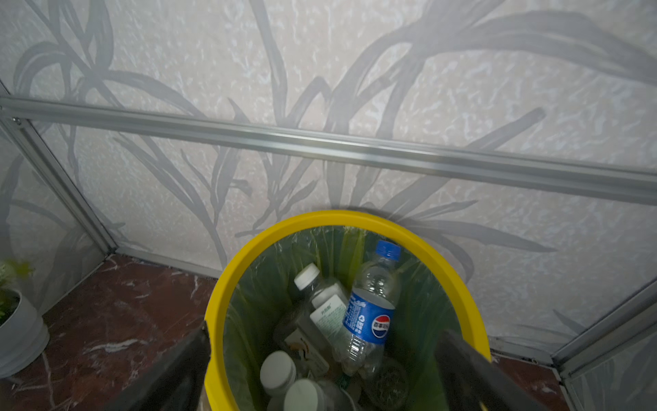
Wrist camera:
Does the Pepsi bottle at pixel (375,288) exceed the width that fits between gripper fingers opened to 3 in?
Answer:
No.
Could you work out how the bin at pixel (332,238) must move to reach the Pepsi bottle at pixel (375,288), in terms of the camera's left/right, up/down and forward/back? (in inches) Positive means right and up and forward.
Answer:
+2.0, -1.9, -2.8
